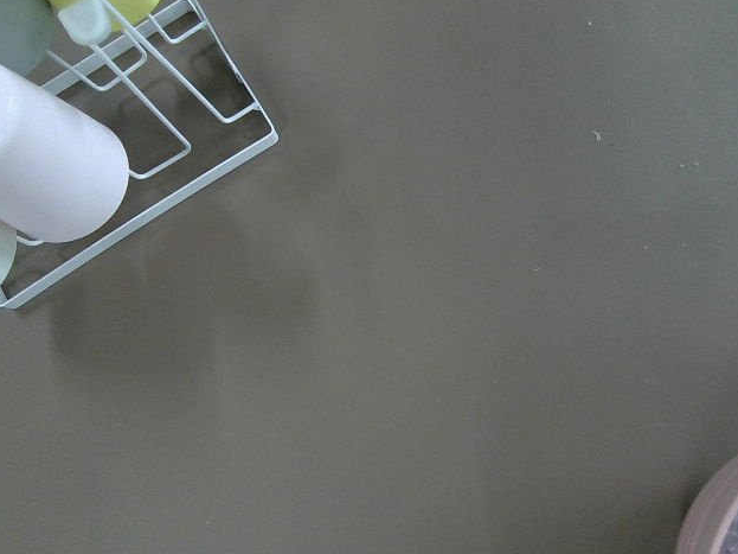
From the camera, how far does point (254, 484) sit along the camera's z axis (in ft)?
1.170

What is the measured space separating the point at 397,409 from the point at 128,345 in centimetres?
18.9

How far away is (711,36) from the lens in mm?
395

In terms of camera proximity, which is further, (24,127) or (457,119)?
(457,119)

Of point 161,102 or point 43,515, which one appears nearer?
point 43,515

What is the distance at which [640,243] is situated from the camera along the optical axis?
37.1cm

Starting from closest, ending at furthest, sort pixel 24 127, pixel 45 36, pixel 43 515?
1. pixel 24 127
2. pixel 45 36
3. pixel 43 515

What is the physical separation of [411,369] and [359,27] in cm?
25.3

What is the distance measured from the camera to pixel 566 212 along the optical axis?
377mm

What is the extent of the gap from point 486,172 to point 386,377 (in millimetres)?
157

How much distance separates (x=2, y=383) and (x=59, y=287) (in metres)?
0.075

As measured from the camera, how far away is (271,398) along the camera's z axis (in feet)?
1.199

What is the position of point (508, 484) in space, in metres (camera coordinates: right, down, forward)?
(0.088, 0.131, 0.348)

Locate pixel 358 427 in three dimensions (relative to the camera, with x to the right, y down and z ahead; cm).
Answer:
(-0.7, 9.8, 35.9)

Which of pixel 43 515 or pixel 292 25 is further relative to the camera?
pixel 292 25

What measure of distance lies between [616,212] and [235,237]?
263 millimetres

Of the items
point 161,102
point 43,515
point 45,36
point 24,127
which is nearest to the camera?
point 24,127

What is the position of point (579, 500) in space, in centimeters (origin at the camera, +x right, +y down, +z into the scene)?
(13.2, 14.0, 34.4)

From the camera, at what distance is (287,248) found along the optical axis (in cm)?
38.4

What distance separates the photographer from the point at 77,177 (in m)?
0.280

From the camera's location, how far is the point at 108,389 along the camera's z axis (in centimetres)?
37.3

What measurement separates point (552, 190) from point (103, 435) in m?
0.347

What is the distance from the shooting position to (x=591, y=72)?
0.395 metres
